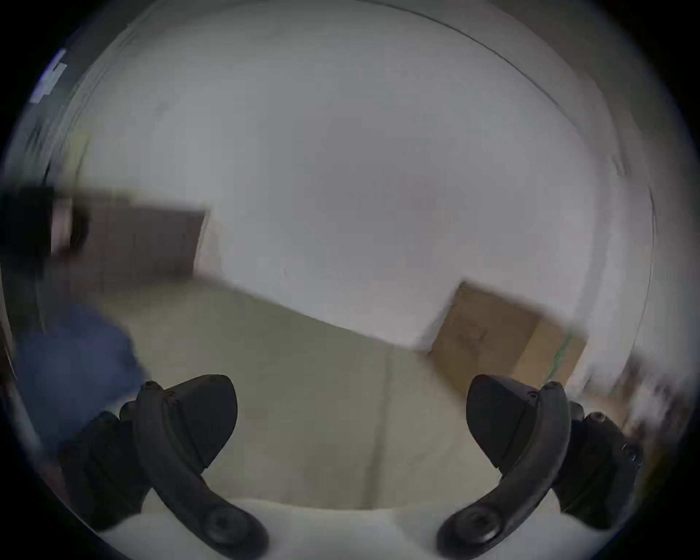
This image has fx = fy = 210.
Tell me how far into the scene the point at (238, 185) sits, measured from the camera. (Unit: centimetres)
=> Around 98.0 centimetres
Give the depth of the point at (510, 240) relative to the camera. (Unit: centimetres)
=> Around 97.8 centimetres
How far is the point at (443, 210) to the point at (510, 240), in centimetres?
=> Around 48.2 centimetres
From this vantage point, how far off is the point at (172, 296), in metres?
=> Around 0.758 metres
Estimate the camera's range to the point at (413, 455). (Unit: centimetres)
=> Around 38.1 centimetres
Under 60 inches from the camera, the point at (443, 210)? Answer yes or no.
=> Yes
